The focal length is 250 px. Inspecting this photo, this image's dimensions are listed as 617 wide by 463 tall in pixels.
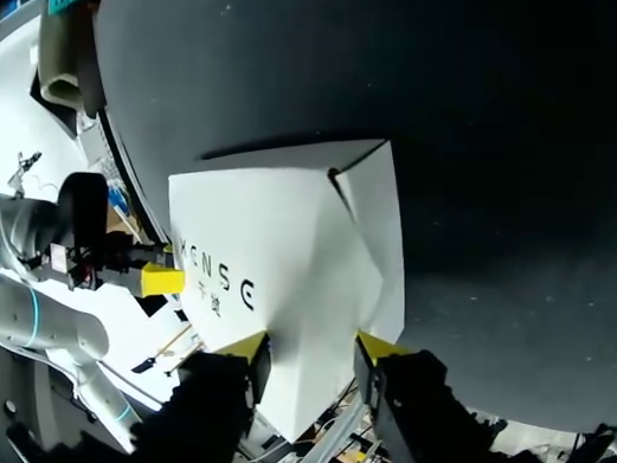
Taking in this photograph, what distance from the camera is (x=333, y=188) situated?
0.274 ft

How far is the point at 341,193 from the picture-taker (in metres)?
0.09

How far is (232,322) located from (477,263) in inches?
5.70

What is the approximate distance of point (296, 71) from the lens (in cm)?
11.0

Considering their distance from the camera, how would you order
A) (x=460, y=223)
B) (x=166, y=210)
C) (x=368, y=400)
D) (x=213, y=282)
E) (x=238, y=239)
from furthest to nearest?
1. (x=166, y=210)
2. (x=213, y=282)
3. (x=238, y=239)
4. (x=460, y=223)
5. (x=368, y=400)

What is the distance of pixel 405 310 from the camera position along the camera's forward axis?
15.9 centimetres

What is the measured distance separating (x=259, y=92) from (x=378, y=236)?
0.11m

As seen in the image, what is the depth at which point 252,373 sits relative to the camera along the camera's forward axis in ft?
0.25

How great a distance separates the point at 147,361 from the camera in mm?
2032

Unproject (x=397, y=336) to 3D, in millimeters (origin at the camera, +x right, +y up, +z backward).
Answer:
(64, -76, -160)

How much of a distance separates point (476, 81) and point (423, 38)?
0.084 feet

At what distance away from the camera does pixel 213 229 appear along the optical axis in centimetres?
14.5

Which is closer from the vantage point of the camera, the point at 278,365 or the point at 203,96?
the point at 278,365

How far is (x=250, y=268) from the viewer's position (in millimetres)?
118

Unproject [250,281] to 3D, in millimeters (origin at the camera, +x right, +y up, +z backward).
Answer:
(-29, -25, -120)

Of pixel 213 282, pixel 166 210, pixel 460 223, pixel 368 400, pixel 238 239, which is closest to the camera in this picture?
pixel 368 400

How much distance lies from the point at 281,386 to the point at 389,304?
7.7 centimetres

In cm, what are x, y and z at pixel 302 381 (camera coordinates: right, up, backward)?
(-0.3, -7.5, -10.8)

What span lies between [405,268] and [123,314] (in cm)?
357.6

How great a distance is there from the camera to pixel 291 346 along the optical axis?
10.8 cm

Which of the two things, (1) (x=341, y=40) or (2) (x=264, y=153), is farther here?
(2) (x=264, y=153)

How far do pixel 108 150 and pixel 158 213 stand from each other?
913mm

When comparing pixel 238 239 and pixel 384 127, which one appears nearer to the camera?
pixel 384 127
